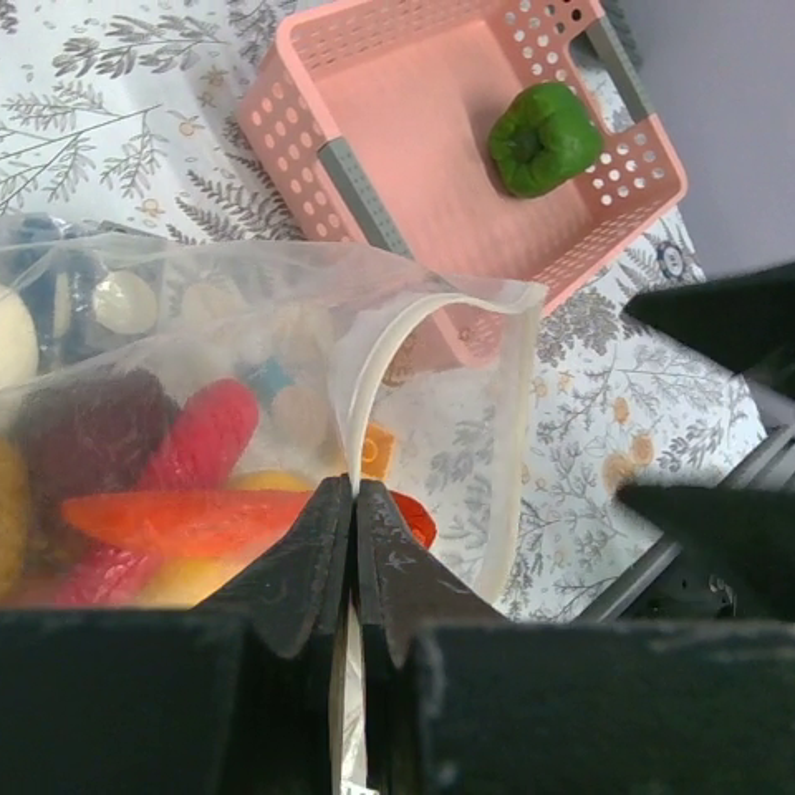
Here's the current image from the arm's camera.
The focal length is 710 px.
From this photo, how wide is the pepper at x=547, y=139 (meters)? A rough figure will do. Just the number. 0.07
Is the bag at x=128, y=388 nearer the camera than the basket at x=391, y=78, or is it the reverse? bag
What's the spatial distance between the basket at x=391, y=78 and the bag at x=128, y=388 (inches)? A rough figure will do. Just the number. 13
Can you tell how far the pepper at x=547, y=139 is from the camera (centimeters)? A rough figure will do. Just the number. 50
